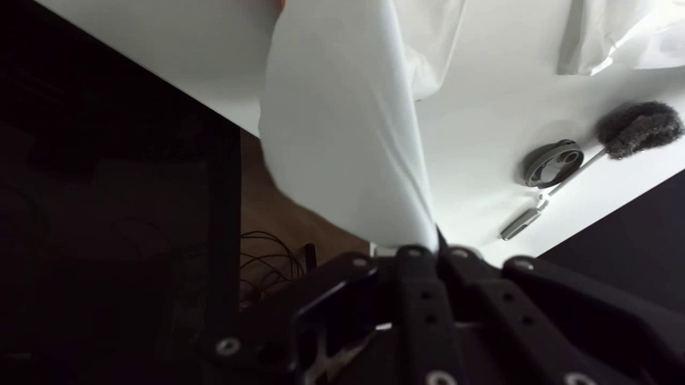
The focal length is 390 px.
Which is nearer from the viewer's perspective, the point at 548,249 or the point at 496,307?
the point at 496,307

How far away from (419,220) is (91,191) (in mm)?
528

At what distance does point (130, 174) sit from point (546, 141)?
1.988ft

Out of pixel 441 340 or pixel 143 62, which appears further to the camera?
pixel 143 62

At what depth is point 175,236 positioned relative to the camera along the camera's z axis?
52.2 cm

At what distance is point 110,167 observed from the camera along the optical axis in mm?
546

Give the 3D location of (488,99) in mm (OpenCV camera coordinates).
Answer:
(193, -128, 525)

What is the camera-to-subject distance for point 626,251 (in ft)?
2.611

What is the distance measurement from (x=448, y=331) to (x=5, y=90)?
0.612 m

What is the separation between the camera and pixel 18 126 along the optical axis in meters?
0.500

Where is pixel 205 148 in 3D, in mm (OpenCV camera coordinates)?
(-213, -70, 602)

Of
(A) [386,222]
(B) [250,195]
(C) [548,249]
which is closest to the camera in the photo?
(A) [386,222]

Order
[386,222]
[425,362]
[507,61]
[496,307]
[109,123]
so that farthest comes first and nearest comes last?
[109,123]
[507,61]
[386,222]
[496,307]
[425,362]

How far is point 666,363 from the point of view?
0.088 m

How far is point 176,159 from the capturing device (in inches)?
22.97

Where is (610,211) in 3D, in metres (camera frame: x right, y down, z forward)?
(0.487, 0.031, 0.721)

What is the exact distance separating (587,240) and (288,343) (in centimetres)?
84.2

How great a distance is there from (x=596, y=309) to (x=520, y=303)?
24mm

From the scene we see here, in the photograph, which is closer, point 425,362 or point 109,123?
point 425,362

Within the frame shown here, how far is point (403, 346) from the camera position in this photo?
83mm

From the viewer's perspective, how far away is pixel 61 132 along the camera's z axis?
0.527 meters

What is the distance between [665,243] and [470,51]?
632 millimetres

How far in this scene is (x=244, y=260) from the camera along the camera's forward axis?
5.871 ft
